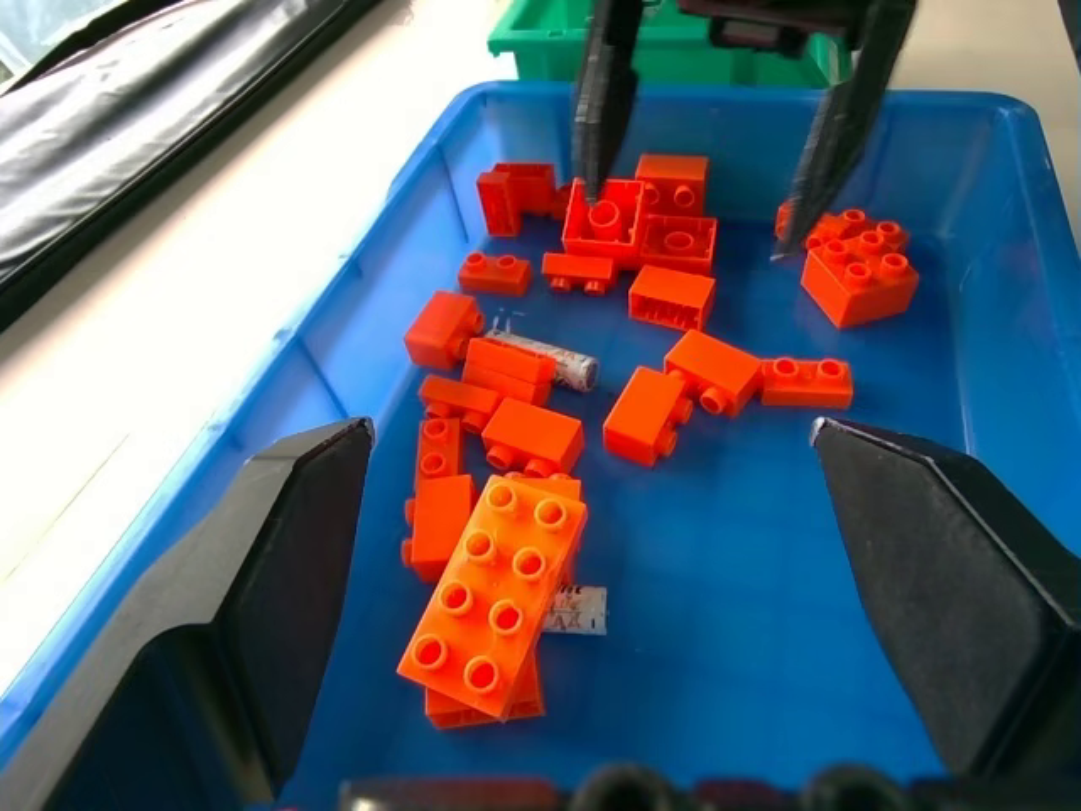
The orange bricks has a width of 2.9 centimetres.
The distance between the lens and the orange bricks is 27.5 centimetres.
